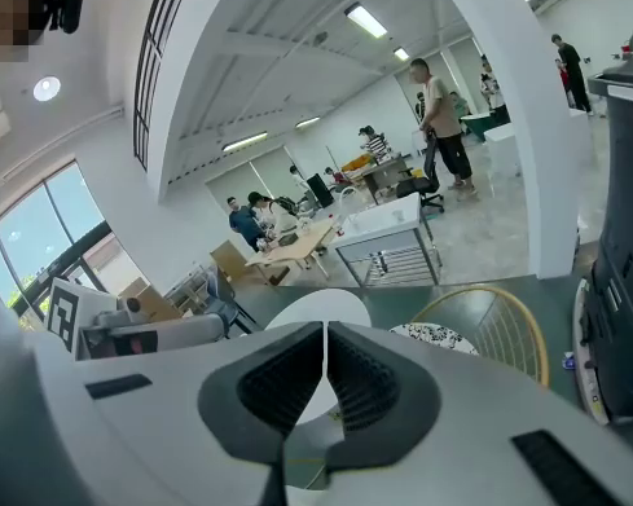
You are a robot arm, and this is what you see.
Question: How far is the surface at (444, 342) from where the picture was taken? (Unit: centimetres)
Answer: About 51.1 cm.

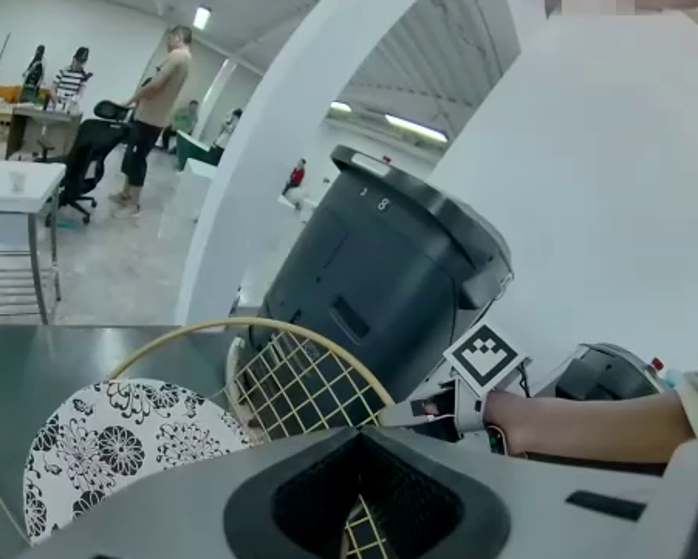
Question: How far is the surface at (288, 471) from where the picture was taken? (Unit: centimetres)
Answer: About 5.7 cm.

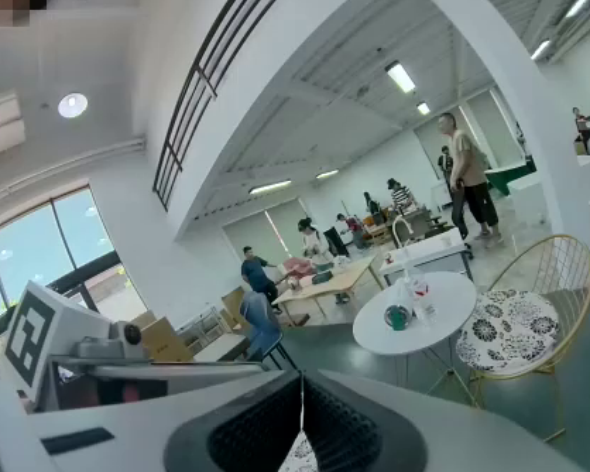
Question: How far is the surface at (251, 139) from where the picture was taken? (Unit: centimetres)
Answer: About 303.3 cm.

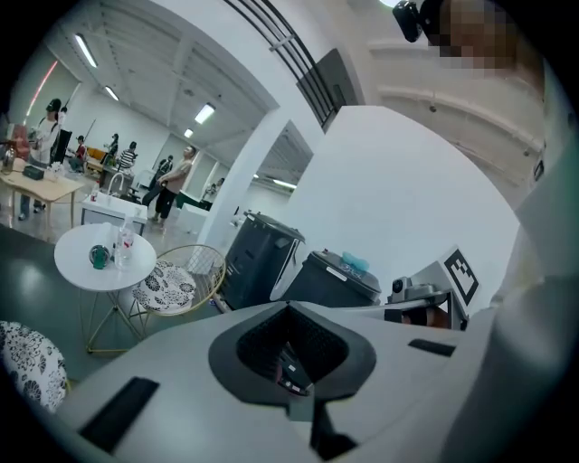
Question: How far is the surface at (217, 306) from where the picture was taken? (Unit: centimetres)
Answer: About 122.7 cm.

